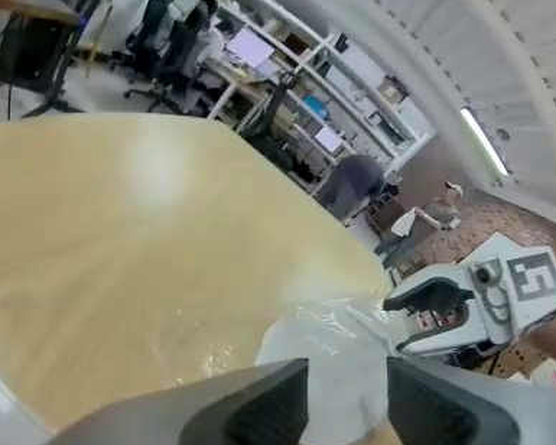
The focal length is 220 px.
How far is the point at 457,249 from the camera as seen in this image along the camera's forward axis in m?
2.740

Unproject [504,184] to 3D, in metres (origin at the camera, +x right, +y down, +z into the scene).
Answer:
(3.998, -0.901, 2.618)

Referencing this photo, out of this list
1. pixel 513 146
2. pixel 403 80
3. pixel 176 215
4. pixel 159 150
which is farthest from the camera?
pixel 403 80

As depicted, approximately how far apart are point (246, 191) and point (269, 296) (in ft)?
0.669

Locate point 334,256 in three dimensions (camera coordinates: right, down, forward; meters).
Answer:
(0.106, 0.064, 0.405)

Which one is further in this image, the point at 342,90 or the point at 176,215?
the point at 342,90

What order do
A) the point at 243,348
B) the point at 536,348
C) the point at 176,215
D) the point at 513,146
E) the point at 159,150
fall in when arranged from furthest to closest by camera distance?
the point at 513,146
the point at 536,348
the point at 159,150
the point at 176,215
the point at 243,348

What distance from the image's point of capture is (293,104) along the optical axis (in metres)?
3.068

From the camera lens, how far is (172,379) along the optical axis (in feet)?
0.372

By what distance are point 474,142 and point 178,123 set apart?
4491 mm

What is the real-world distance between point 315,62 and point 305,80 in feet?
1.279

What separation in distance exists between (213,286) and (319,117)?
3217mm

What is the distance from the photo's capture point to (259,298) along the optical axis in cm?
20.8

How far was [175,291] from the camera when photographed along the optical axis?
0.538 ft

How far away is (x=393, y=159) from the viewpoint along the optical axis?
2.919 m

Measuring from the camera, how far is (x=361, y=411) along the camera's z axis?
0.152 meters

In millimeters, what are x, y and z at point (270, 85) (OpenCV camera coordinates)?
(-179, -1845, 2865)

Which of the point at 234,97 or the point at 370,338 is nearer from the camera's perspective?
the point at 370,338

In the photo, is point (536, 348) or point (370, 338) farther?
point (536, 348)

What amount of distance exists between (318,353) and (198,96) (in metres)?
3.079

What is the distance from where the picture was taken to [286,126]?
9.499 ft

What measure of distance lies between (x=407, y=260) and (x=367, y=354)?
13.727 feet

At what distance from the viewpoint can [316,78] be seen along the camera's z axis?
286.2 centimetres
